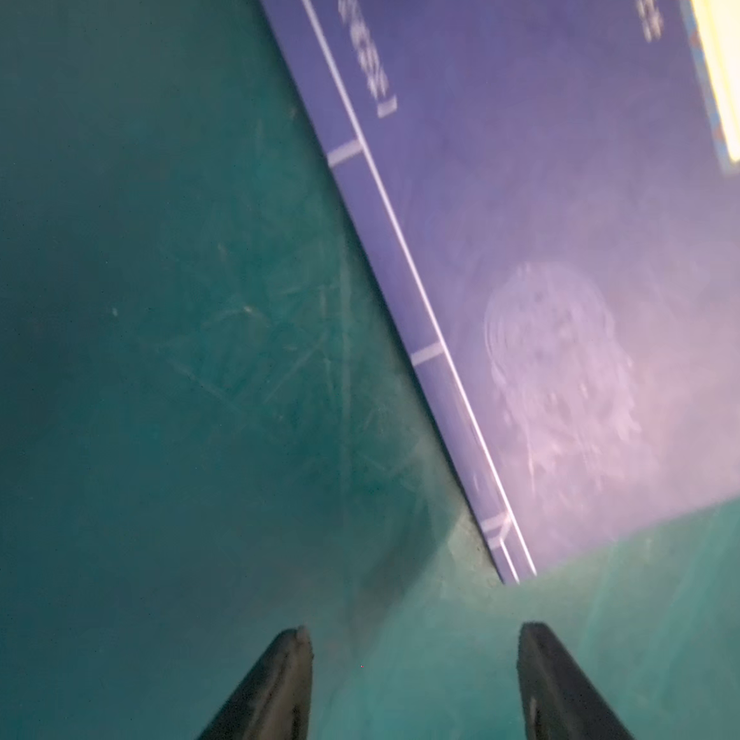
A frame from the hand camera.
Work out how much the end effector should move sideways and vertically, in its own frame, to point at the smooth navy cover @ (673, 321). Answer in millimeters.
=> In the gripper's frame, pointing the fingers straight at the smooth navy cover @ (673, 321) calls for a shift of 66 mm right and 47 mm up.
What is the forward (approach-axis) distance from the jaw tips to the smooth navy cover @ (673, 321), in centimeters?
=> Depth-wise, along the approach, the smooth navy cover @ (673, 321) lies in front of the fingers by 4.2 cm.
